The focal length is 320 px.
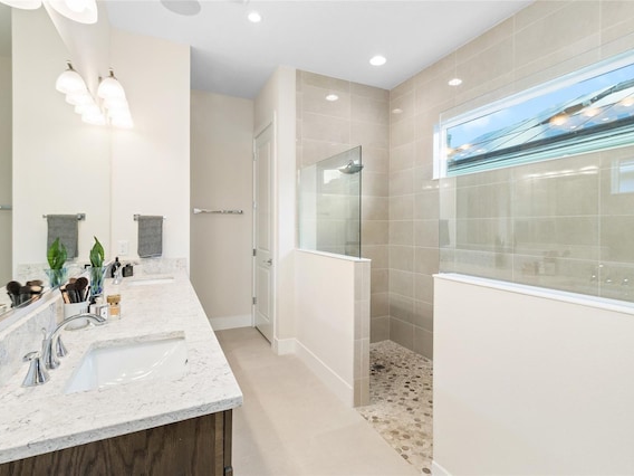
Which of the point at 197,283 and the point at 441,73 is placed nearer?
the point at 441,73

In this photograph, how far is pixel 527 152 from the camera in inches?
55.5

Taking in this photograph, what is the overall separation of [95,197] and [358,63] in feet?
8.15

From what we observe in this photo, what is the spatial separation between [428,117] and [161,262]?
2757mm

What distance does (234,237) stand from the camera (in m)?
4.07

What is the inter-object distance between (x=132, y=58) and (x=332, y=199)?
1.98m

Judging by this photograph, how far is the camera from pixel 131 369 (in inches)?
49.4

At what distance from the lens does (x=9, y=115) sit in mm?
1009

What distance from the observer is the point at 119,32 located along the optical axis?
2.67 metres

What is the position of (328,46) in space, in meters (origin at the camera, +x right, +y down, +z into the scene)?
(0.11, -1.66, 2.80)

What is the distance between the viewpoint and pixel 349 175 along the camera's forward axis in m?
2.51

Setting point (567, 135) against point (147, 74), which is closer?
point (567, 135)

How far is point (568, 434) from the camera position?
41.4 inches

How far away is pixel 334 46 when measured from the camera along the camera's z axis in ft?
9.18

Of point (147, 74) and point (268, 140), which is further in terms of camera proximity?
point (268, 140)

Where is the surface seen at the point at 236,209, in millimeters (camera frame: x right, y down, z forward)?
(-990, -351, 4035)

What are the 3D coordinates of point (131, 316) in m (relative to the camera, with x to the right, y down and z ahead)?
(-0.84, 0.36, 1.50)

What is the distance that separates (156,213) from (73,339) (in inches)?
67.4

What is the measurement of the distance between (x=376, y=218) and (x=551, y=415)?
262 cm

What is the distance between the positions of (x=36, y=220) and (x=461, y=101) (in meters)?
2.95

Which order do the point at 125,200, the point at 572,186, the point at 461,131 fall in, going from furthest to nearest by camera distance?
the point at 125,200 → the point at 461,131 → the point at 572,186

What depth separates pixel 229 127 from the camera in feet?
13.1

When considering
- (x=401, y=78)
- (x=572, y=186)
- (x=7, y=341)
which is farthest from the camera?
(x=401, y=78)
